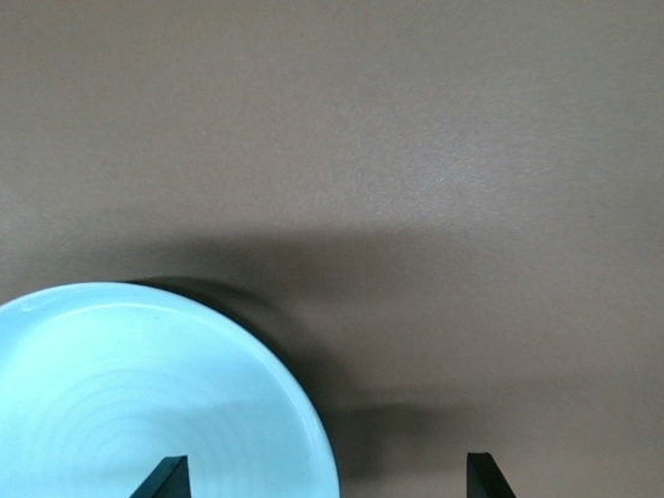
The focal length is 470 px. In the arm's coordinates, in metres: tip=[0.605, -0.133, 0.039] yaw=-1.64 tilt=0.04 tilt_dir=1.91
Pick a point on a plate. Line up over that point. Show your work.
Plate: at (97, 380)
Where the gripper would land: (337, 413)
Gap right in the picture ≈ -0.104 m
Gap up in the picture ≈ 0.017 m
Picture right, in the arm's axes = (cos(yaw), sin(yaw)) = (cos(-1.64), sin(-1.64)) = (-0.069, -0.998)
Picture up, in the arm's axes = (-sin(yaw), cos(yaw)) = (0.998, -0.069)
Move = gap right * picture right + gap up * picture up = -0.104 * (-0.069, -0.998) + 0.017 * (0.998, -0.069) = (0.024, 0.103) m
Target = tip + move = (0.605, -0.133) + (0.024, 0.103) = (0.629, -0.030) m
Length of the move = sqrt(0.024^2 + 0.103^2) = 0.106 m
Lined up already (within 0.02 m)? 0.106 >= 0.02, so no
